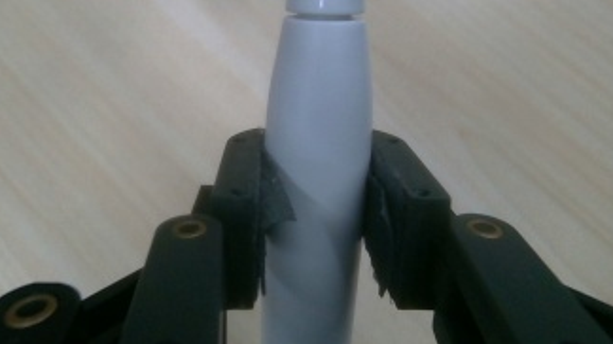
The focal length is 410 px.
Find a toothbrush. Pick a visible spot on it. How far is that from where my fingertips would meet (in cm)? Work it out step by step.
Where the fingertips would meet: pixel (306, 157), depth ≈ 11.2 cm
Toothbrush: pixel (320, 93), depth ≈ 8.0 cm
Ahead = object depth - fingertip depth = 8.0 - 11.2 = -3.2 cm
Right of the fingertips ≈ 0.0 cm
Down from the fingertips ≈ -1.4 cm
Distance = √(ahead² + right² + down²) = √((-3.2)² + 0.0² + (-1.4)²) = 3.5 cm
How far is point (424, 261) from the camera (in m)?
0.074
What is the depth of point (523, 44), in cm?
23.6
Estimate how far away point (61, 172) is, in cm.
20.8
